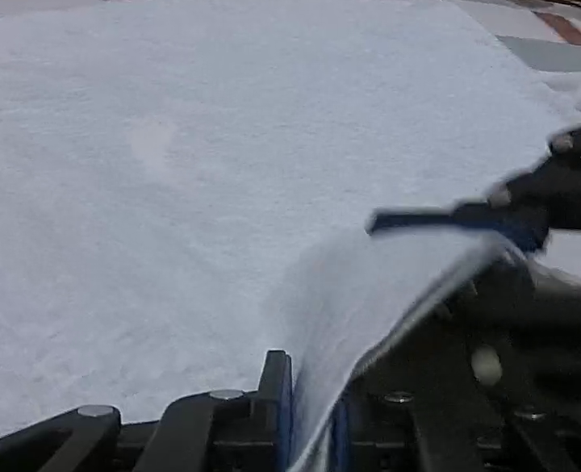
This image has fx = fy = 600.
The scene depth at pixel (x=182, y=361) is 20.2 centimeters.
As far as I can tell, pixel (x=159, y=156) is 25.3 centimeters from the camera.
Pixel (x=60, y=103) and pixel (x=182, y=361) are 13.8 centimeters apart.
The distance from the camera to pixel (x=130, y=353) is 19.9 centimeters.
